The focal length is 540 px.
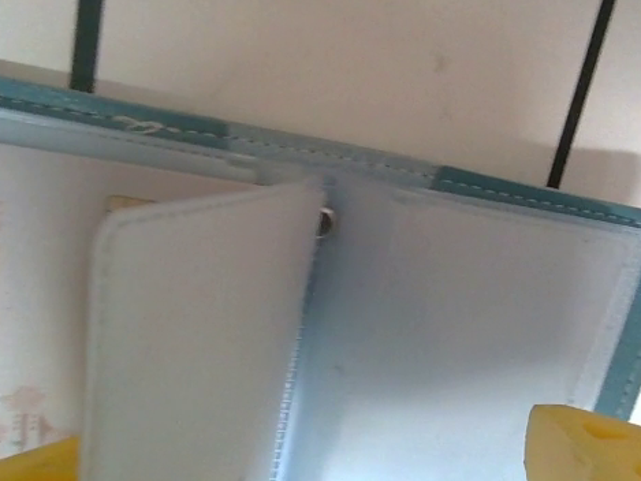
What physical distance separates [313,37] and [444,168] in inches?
1.49

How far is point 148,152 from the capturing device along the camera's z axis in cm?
9.3

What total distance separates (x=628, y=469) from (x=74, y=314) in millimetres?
89

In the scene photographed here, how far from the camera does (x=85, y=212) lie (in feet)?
0.303

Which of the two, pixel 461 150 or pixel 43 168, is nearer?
pixel 43 168

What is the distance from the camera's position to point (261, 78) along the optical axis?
100 mm

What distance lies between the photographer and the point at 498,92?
0.113 meters

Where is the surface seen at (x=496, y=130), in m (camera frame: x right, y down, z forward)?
(0.038, -0.024, 0.115)

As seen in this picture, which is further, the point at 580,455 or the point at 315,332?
the point at 315,332

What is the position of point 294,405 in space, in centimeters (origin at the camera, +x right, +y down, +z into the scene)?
(-0.5, 3.5, 11.6)

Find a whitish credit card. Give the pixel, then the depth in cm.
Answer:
(17, 317), 9.5 cm

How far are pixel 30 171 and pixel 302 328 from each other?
0.057 m

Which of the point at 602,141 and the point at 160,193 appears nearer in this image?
the point at 160,193

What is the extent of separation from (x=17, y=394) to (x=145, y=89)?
2.34 inches

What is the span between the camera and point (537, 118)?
11.7 centimetres

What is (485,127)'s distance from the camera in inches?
4.50

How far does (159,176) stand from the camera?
94 mm

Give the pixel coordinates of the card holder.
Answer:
[619,302]

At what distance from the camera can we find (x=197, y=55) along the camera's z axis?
0.316 ft
